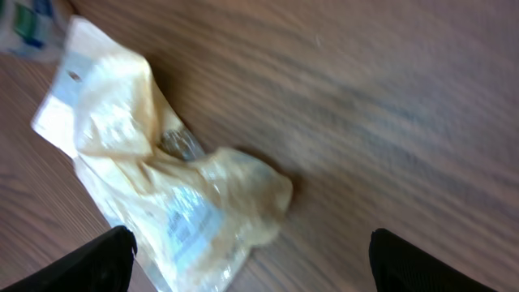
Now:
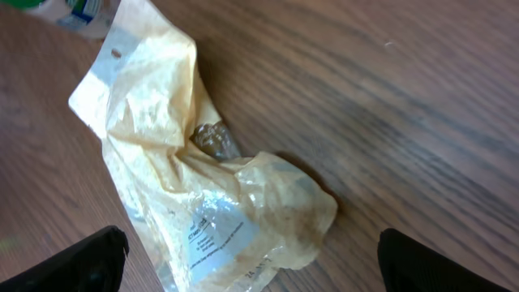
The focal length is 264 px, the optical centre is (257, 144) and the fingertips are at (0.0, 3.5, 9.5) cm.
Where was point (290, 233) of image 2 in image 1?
[254, 213]
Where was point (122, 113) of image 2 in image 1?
[89, 131]
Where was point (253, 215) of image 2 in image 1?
[219, 203]
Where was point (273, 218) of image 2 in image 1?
[237, 203]
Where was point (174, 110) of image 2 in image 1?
[138, 122]
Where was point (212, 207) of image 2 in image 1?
[182, 202]
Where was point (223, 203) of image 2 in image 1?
[192, 197]
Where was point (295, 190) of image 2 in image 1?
[253, 177]
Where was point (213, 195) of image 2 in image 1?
[182, 192]
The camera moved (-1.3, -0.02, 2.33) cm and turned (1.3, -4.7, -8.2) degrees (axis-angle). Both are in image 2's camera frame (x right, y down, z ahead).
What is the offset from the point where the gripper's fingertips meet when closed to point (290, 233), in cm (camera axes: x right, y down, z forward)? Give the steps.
In image 1: (254, 213)
Lens distortion: small
Corrected for the turn = (254, 213) rotated by (-1.3, 4.7, 8.2) degrees = (265, 220)
Disparity in x = 265 - 290 = -25 px
Pixels from centre = 265 - 257 = 8 px
Depth = (focal length * move right - pixels from centre * move ahead) / disparity = (264 * (-1.3) - 8 * 2.33) / (-25) = (-343.2 - 18.64) / (-25) = -361.84 / (-25) = 14.5 cm
Right of the camera = (x - centre x) * depth / focal length = (290 - 257) * 14.5 / 264 = 1.8 cm
Down from the camera = (y - centre y) * depth / focal length = (233 - 144) * 14.5 / 264 = 4.9 cm
From the fingertips = (right, down, depth) - fingertips = (1.8, 4.9, 14.5) - (0.0, 3.5, 9.5) = (1.8, 1.4, 5.0) cm
Between the fingers? no
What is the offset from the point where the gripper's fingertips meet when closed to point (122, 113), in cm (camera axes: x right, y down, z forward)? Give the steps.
In image 1: (89, 131)
Lens distortion: small
Corrected for the turn = (89, 131) rotated by (-1.3, 4.7, 8.2) degrees = (121, 116)
Disparity in y = 116 - 113 = 3 px, too small to triangulate
Estimated depth: about 16.9 cm
Right of the camera = (x - centre x) * depth / focal length = (122 - 257) * 16.9 / 264 = -8.6 cm
Down from the camera = (y - centre y) * depth / focal length = (113 - 144) * 16.9 / 264 = -2.0 cm
From the fingertips = (right, down, depth) - fingertips = (-8.6, -2.0, 16.9) - (0.0, 3.5, 9.5) = (-8.6, -5.5, 7.4) cm
Between the fingers? no
